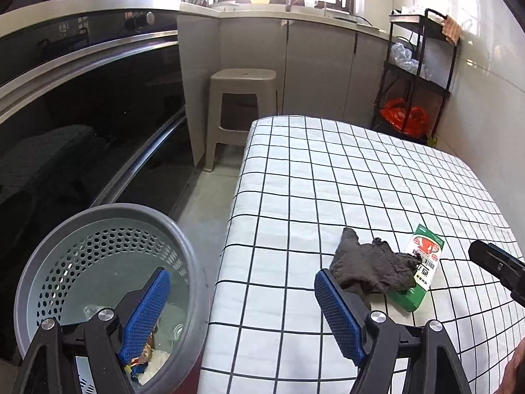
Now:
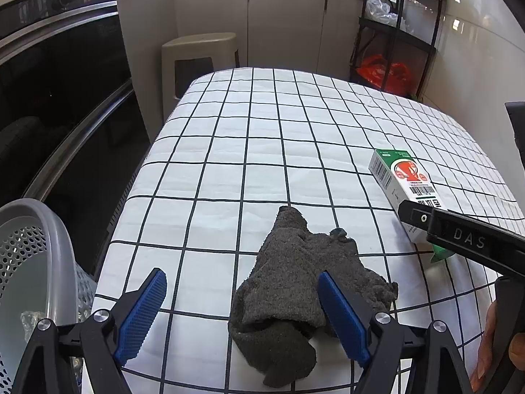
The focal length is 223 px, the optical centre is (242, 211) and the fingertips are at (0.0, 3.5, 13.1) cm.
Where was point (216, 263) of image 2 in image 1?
[309, 259]
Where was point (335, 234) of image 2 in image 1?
[375, 241]
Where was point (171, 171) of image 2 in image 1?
[266, 199]
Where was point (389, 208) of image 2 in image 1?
[405, 231]
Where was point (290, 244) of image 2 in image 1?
[353, 247]
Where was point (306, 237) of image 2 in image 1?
[360, 245]
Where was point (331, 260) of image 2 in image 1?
[375, 255]
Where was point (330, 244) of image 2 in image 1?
[373, 247]
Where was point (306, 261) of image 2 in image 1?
[362, 256]
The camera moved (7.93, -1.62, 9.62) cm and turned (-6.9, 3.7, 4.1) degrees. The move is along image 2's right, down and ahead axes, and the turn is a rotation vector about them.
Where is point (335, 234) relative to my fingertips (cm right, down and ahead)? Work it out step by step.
In image 1: (375, 241)
Lens distortion: too large to triangulate
Depth ≈ 15.2 cm
Right of the camera ≈ 6.8 cm
Down from the camera ≈ 1.7 cm
Offset = (right, down, depth) - fingertips = (6.8, 1.7, 15.2) - (0.0, 3.5, 13.1) = (6.8, -1.8, 2.1) cm
Would closing now pinch that exact spot? no
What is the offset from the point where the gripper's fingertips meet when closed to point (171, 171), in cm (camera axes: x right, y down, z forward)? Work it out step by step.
In image 1: (266, 199)
Lens distortion: small
Corrected for the turn = (266, 199) rotated by (6.9, -3.7, -4.1) degrees = (250, 171)
Parallax in x = 250 - 171 = 79 px
Pixels from centre = 250 - 242 = 8 px
Depth = (focal length × move right - pixels from centre × move ahead) / parallax = (223 × 7.93 - 8 × 9.62) / 79 = (1768.39 - 76.96) / 79 = 1691.43 / 79 = 21.4 cm
Right of the camera ≈ -7.2 cm
Down from the camera ≈ -4.0 cm
Offset = (right, down, depth) - fingertips = (-7.2, -4.0, 21.4) - (0.0, 3.5, 13.1) = (-7.2, -7.5, 8.3) cm
Would closing now pinch that exact spot? no
